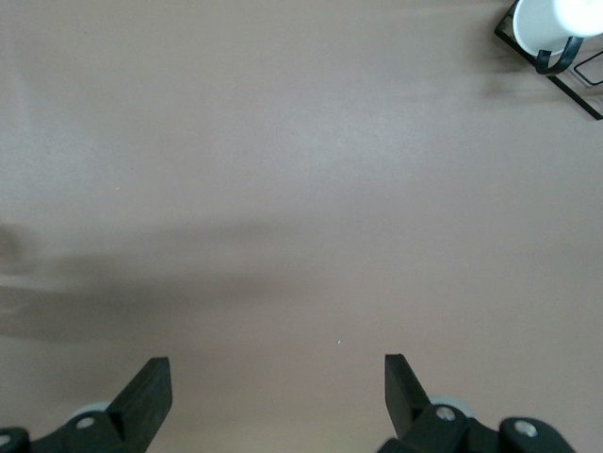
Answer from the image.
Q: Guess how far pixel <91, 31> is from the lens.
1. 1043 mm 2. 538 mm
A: 2
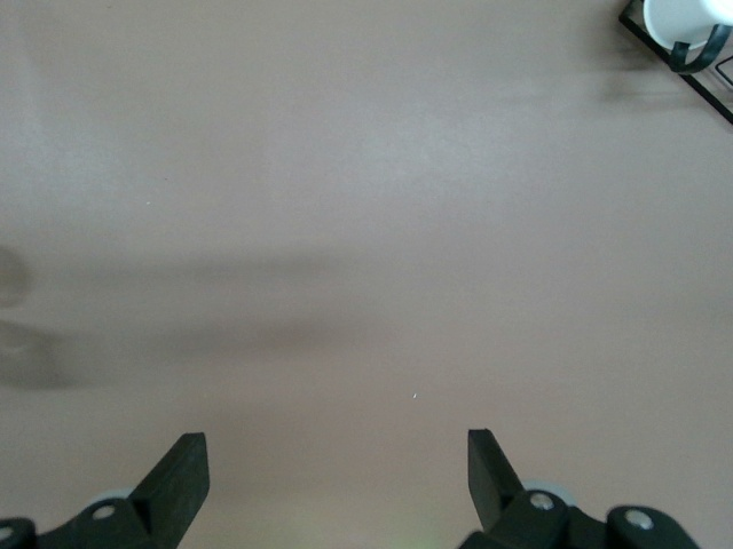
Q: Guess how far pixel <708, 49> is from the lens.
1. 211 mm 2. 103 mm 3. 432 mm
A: 3
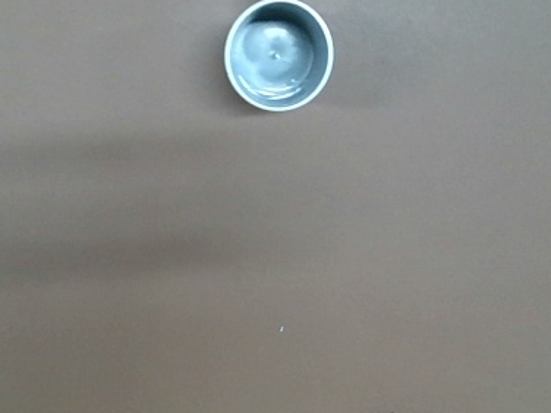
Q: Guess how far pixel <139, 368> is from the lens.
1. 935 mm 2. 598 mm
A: 2
